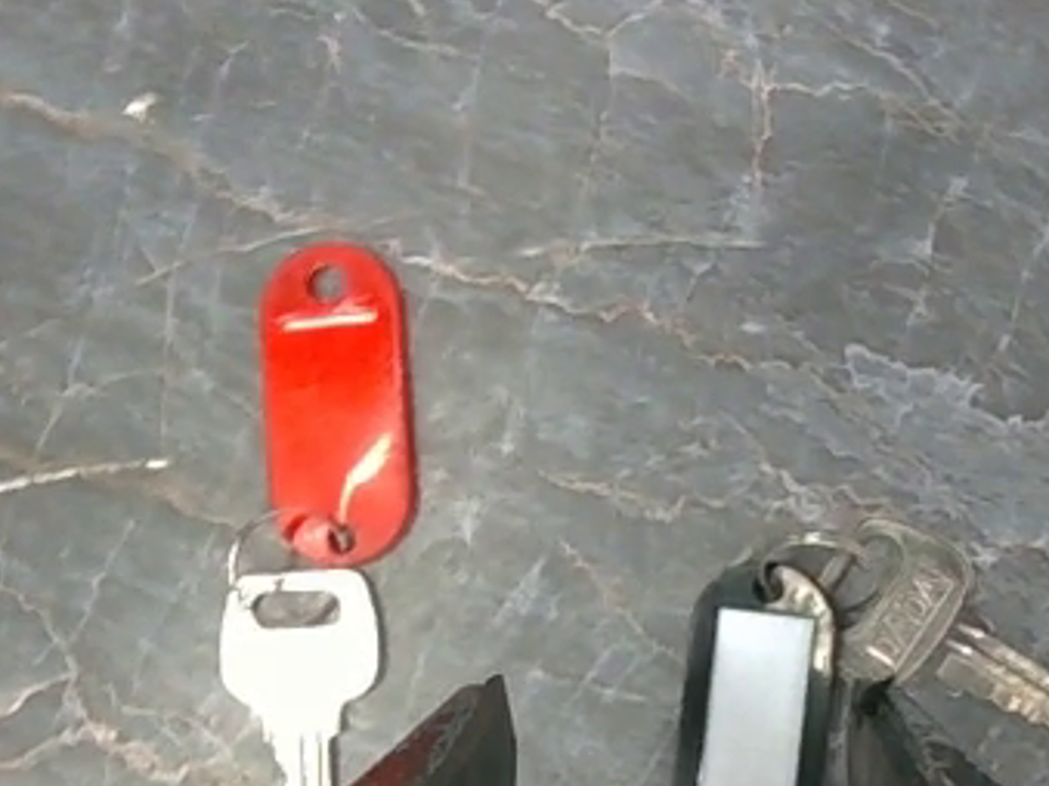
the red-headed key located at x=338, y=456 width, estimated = 2.2 cm
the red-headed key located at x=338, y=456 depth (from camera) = 20.2 cm
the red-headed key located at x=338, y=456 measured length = 4.8 cm
